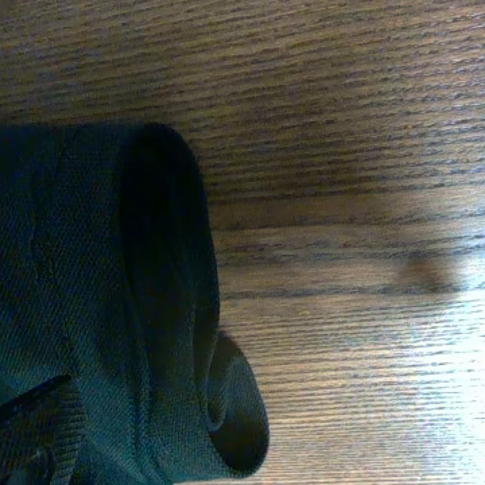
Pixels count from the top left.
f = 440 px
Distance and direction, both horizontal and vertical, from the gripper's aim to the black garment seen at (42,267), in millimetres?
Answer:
left by 55, then up by 26
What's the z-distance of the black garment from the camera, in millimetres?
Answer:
96
